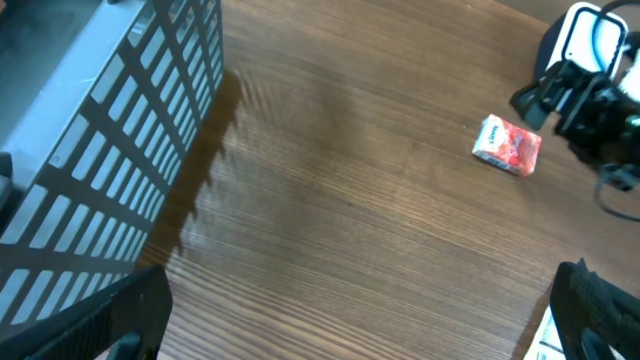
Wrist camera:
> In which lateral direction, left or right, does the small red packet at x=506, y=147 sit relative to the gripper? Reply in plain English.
With the gripper as reference, the small red packet at x=506, y=147 sits to the right.
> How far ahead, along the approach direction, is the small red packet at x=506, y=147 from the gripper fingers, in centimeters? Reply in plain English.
Depth-wise, along the approach, the small red packet at x=506, y=147 lies in front of the fingers by 34.9 cm.
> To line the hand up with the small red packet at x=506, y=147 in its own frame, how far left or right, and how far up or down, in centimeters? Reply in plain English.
To center the small red packet at x=506, y=147 on the tool axis, the gripper moves 17.6 cm to the right and 13.0 cm down.
